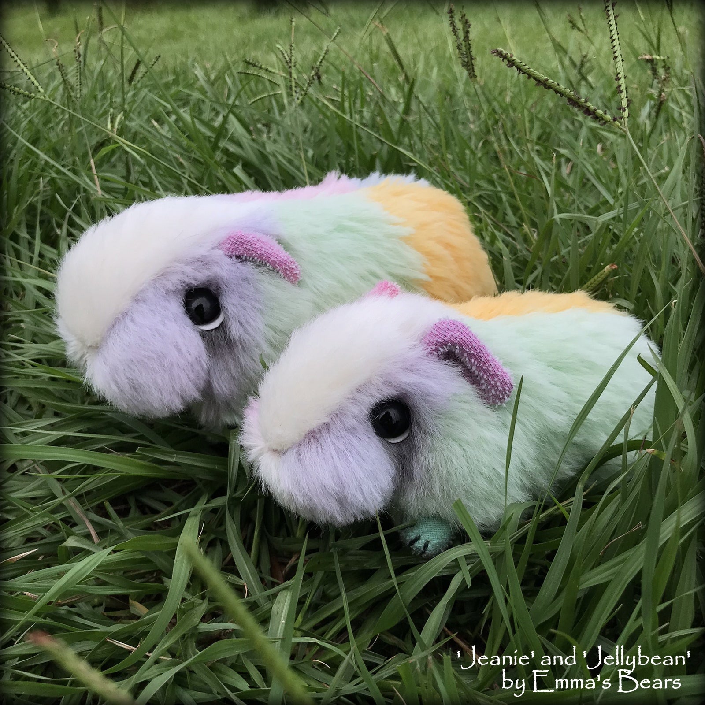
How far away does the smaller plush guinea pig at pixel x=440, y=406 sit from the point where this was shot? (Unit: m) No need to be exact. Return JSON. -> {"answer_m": 0.32}
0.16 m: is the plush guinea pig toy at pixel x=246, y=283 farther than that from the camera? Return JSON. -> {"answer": true}
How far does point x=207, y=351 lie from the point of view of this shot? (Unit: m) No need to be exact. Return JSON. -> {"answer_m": 0.37}
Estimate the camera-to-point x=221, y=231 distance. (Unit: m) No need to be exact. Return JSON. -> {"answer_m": 0.37}
